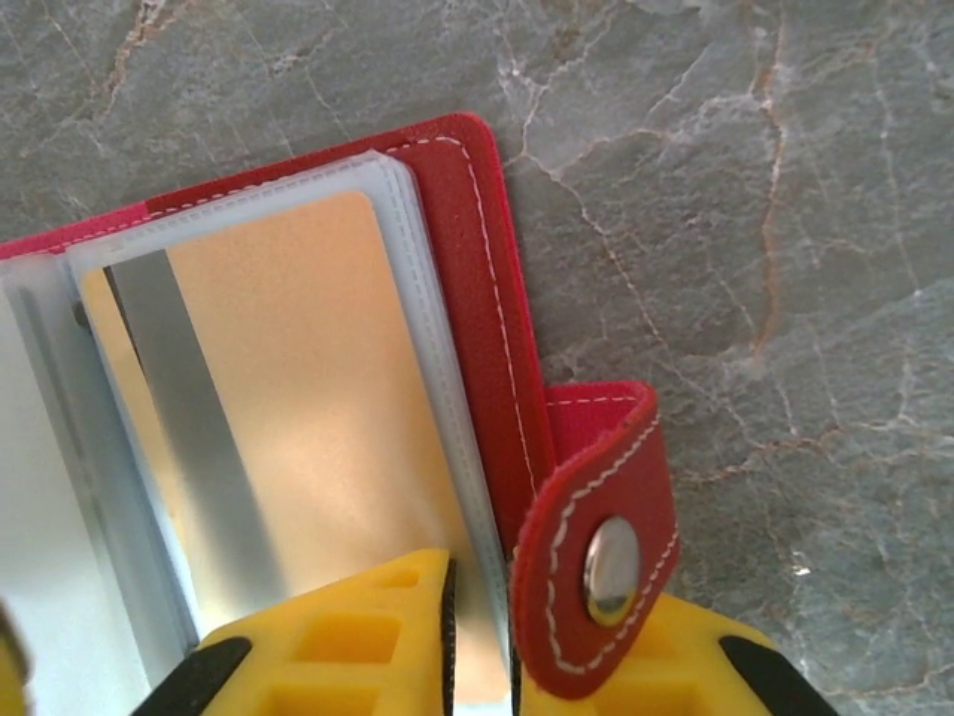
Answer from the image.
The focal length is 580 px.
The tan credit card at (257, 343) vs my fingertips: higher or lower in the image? higher
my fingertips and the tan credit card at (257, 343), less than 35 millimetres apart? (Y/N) N
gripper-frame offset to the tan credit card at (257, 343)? 36 millimetres left, 34 millimetres up, 14 millimetres forward
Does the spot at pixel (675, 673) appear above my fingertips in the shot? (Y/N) N
